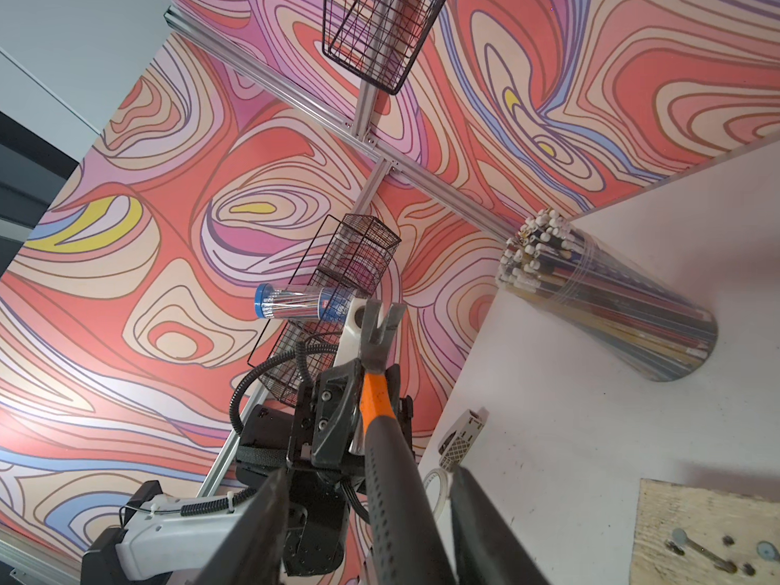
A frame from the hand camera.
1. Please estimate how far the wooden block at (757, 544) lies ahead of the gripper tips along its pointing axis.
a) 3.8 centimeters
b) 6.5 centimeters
b)
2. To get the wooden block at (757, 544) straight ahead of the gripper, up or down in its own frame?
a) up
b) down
b)
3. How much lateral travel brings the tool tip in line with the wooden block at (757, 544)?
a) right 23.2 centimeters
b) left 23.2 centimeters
a)
